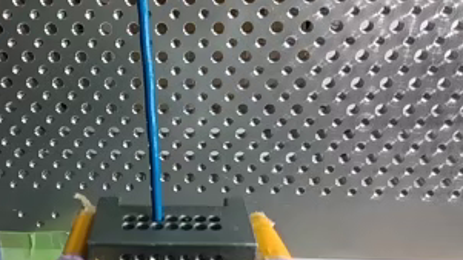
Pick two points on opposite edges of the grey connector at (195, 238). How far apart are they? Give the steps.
Actual size ≈ 4.0 cm
Edges: (90, 237), (253, 239)
Apparent size = √((253 − 90)² + (239 − 237)²) = 163 px
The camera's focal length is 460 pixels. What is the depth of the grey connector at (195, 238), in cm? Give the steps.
Distance from the camera = focal length × actual size / apparent size = 460 × 4.0 / 163 = 11.3 cm
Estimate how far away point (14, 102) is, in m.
0.363
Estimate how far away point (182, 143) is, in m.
0.367
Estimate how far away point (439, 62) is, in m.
0.323
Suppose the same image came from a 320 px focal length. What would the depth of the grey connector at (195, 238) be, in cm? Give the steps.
Distance from the camera = focal length × actual size / apparent size = 320 × 4.0 / 163 = 7.9 cm
